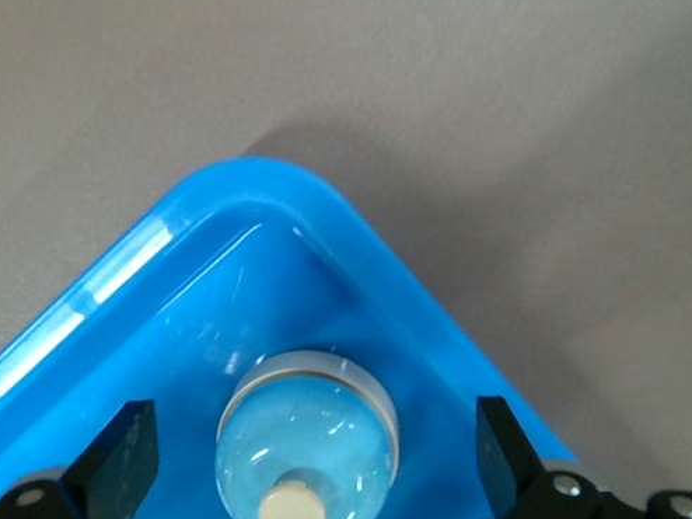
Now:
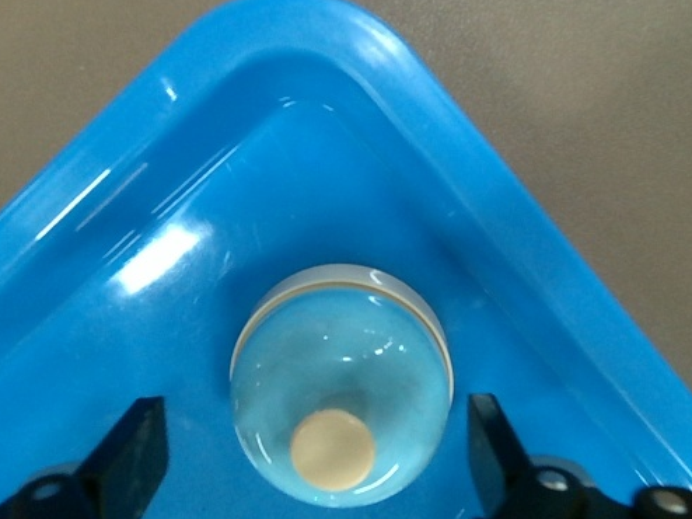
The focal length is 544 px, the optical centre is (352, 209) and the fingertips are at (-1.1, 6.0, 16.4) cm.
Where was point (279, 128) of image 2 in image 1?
[253, 244]
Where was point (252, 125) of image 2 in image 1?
[232, 241]
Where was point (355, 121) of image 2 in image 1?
[313, 240]
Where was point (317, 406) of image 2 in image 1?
[281, 477]
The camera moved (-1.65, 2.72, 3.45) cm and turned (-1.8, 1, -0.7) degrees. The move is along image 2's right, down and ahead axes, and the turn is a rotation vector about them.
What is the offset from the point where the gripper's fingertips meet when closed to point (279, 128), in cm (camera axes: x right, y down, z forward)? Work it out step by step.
Match in image 1: (253, 244)
Lens distortion: small
Without the rotation = (253, 244) rotated by (1.8, -1, 0.7) degrees = (243, 226)
Parallax in y = 226 - 128 = 98 px
Pixels from centre = 226 - 209 = 17 px
Depth = (focal length · move down - pixels from centre · move ahead) / parallax = (544 · 2.72 - 17 · 3.45) / 98 = (1479.68 - 58.65) / 98 = 1421.03 / 98 = 14.5 cm
Right of the camera = (x - centre x) · depth / focal length = (279 - 352) · 14.5 / 544 = -1.9 cm
Down from the camera = (y - centre y) · depth / focal length = (128 - 209) · 14.5 / 544 = -2.2 cm
From the fingertips = (right, down, depth) - fingertips = (-1.9, -2.2, 14.5) - (-1.1, 6.0, 16.4) = (-0.8, -8.2, -1.9) cm
Would the fingertips close on that exact spot? no
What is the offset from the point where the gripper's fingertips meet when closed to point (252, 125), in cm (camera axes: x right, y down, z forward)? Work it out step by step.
Match in image 1: (232, 241)
Lens distortion: small
Without the rotation = (232, 241) rotated by (1.8, -1, 0.7) degrees = (222, 222)
Parallax in y = 222 - 125 = 97 px
Pixels from centre = 222 - 209 = 13 px
Depth = (focal length · move down - pixels from centre · move ahead) / parallax = (544 · 2.72 - 13 · 3.45) / 97 = (1479.68 - 44.85) / 97 = 1434.83 / 97 = 14.8 cm
Right of the camera = (x - centre x) · depth / focal length = (252 - 352) · 14.8 / 544 = -2.7 cm
Down from the camera = (y - centre y) · depth / focal length = (125 - 209) · 14.8 / 544 = -2.3 cm
From the fingertips = (right, down, depth) - fingertips = (-2.7, -2.3, 14.8) - (-1.1, 6.0, 16.4) = (-1.6, -8.3, -1.6) cm
Would the fingertips close on that exact spot? no
